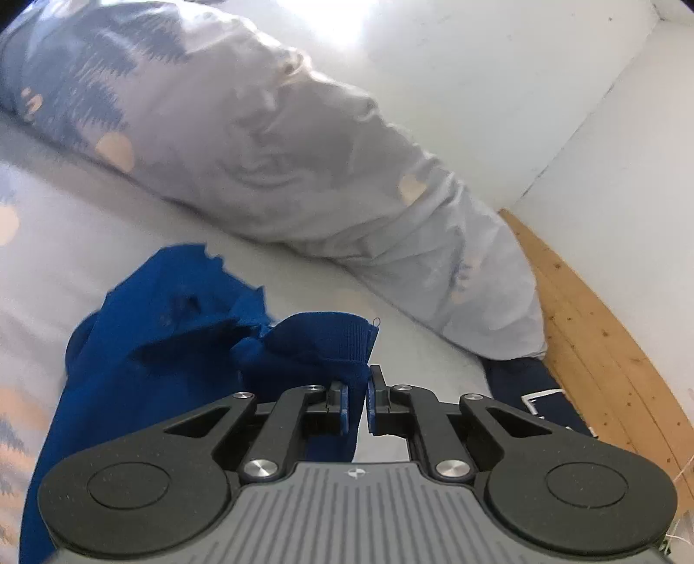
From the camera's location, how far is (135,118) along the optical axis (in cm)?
33.8

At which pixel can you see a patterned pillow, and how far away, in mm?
(269, 143), 459 mm

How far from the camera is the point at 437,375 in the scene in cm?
63.3

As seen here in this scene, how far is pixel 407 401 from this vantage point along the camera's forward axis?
0.096 metres

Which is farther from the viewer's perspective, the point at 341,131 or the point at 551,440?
the point at 341,131

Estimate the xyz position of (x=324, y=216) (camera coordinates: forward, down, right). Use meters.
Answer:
(0.568, -0.139, -0.063)

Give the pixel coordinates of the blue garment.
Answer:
(173, 355)

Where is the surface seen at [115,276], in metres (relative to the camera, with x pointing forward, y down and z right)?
(0.286, -0.020, -0.273)

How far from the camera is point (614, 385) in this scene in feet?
2.359

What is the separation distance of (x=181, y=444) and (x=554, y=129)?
1626 mm

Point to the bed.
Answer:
(65, 243)

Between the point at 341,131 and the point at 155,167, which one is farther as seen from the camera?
the point at 341,131

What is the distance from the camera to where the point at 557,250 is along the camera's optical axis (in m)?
1.110

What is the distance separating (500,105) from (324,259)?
104.2cm

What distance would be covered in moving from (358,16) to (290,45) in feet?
0.874

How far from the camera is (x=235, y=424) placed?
7.5 cm

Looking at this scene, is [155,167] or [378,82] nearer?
[155,167]

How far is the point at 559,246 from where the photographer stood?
1105 millimetres

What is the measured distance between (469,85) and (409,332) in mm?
1007

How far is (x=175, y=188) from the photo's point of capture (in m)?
0.424
